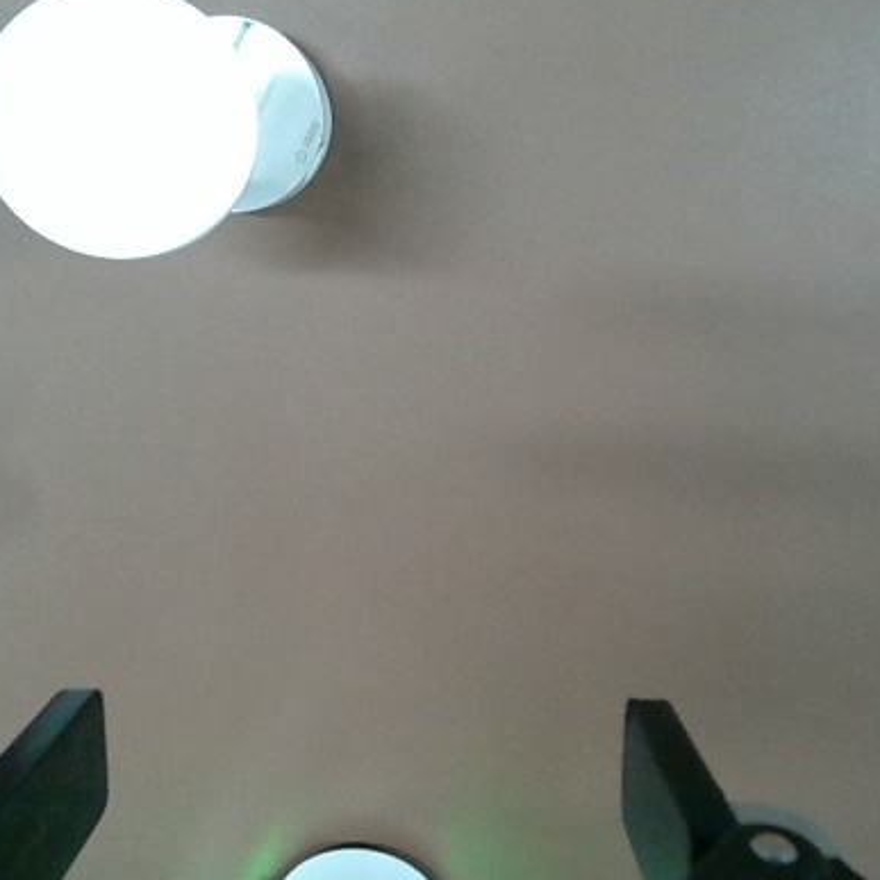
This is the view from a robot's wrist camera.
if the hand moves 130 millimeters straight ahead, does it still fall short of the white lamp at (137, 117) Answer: yes
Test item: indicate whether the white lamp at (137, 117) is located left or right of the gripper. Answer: left
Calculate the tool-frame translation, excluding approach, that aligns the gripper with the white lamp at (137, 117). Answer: left by 108 millimeters / up by 169 millimeters
